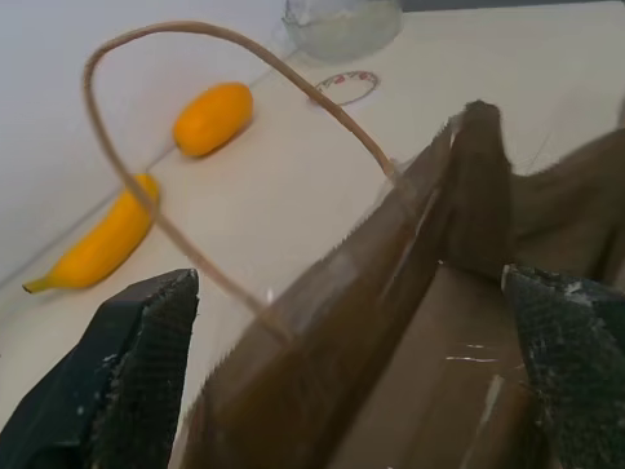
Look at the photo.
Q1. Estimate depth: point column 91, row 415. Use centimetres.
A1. Roughly 6.0 cm.

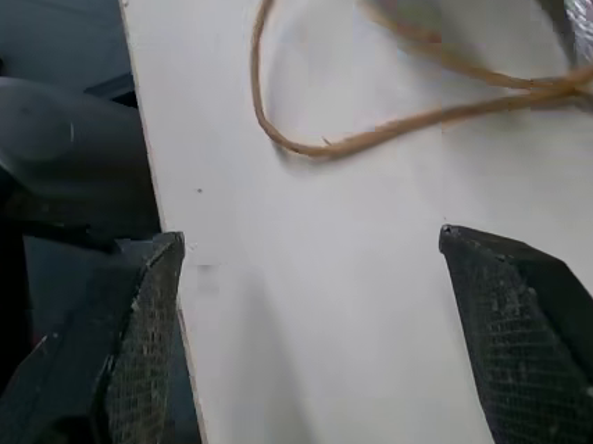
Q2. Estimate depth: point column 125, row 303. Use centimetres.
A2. Roughly 7.0 cm.

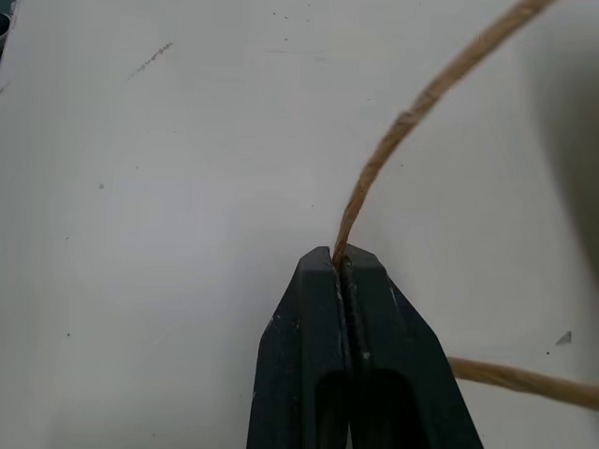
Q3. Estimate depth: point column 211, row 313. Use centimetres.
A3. Roughly 10.6 cm.

